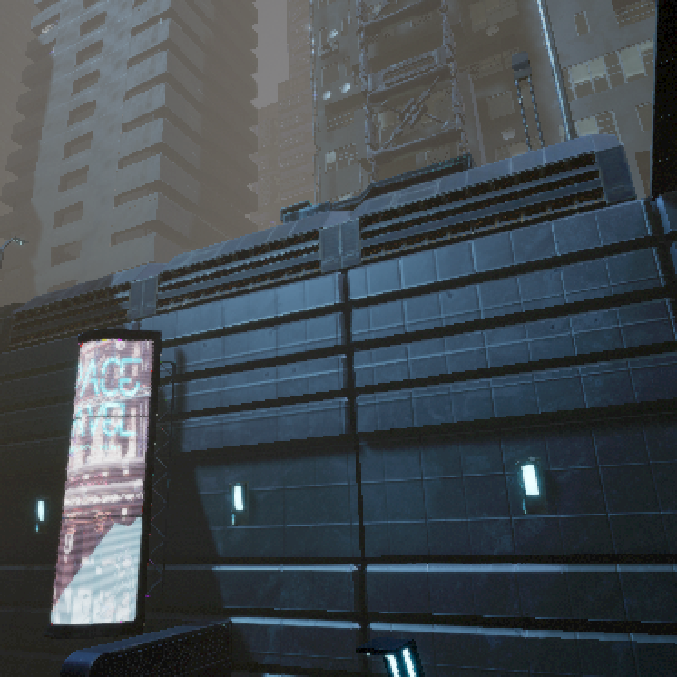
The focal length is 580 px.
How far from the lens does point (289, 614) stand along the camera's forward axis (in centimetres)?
1152

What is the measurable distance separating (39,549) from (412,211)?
12597 millimetres

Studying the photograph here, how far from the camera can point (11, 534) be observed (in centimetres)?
1540

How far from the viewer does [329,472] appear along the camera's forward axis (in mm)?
11905

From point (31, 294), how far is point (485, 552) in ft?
130

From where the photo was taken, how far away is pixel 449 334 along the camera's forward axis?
1154 cm

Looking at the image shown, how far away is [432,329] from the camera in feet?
37.8

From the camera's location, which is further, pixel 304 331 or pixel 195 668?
pixel 304 331

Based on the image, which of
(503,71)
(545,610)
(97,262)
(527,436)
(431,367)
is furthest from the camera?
(97,262)

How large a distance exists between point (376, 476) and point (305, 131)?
6776 centimetres

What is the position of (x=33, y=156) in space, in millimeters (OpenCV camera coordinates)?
(-24509, -14621, 45073)

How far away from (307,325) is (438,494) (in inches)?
175

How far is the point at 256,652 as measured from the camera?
37.4ft

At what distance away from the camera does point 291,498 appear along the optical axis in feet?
39.8

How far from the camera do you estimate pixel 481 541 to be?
1035 cm

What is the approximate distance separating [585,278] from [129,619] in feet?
38.6

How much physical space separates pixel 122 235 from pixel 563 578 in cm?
3592

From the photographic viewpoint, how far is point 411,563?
10981 millimetres

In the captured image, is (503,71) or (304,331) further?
(503,71)

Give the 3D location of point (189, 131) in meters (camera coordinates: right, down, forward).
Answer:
(-11.18, -15.54, 42.41)

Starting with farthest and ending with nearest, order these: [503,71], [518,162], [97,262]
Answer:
[97,262], [503,71], [518,162]

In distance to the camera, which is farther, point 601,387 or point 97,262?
point 97,262

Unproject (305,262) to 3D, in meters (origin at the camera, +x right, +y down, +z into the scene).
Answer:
(-0.79, -1.83, 13.65)
